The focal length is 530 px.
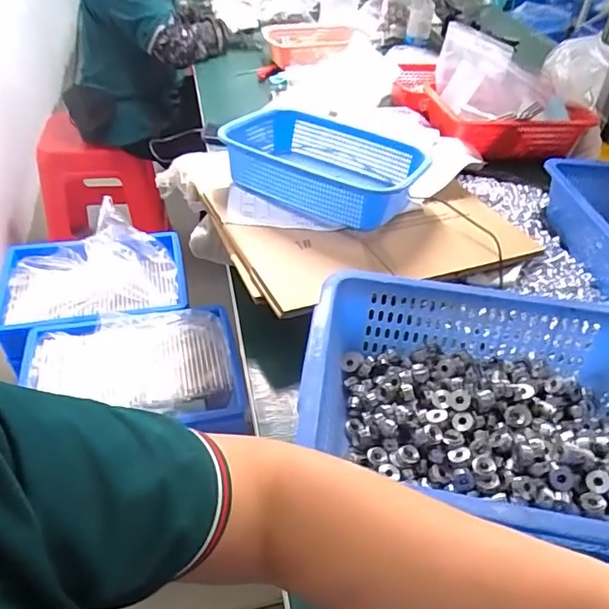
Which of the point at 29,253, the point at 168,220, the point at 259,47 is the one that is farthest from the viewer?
the point at 168,220

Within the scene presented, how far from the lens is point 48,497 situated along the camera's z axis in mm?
217

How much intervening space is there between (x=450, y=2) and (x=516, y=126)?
3.537 ft

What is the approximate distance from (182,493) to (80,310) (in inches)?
40.91

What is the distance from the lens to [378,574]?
0.298m

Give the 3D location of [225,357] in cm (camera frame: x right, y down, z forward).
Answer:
(-16.8, 11.2, 111.5)

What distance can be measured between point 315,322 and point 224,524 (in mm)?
256

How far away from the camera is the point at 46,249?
1.336 metres

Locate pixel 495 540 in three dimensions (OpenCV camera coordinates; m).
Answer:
(0.106, 0.131, 0.293)

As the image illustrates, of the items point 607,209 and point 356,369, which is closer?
point 356,369

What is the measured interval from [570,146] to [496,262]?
0.507 meters

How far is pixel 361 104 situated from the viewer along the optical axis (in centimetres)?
147.1

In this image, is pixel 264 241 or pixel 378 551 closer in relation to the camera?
pixel 378 551

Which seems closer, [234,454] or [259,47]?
[234,454]

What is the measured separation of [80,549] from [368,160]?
2.421 ft

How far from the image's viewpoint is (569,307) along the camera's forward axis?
573 millimetres

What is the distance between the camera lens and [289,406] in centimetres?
59.5

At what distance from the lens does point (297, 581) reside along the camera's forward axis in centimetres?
31.3

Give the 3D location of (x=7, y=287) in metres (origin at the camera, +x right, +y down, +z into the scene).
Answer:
(-0.711, -0.040, 1.255)

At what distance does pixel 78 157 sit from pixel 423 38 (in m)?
1.099

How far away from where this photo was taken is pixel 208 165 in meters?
0.971

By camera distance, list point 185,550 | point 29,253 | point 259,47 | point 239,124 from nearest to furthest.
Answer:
point 185,550 → point 239,124 → point 29,253 → point 259,47

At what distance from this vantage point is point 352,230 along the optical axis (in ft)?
2.428
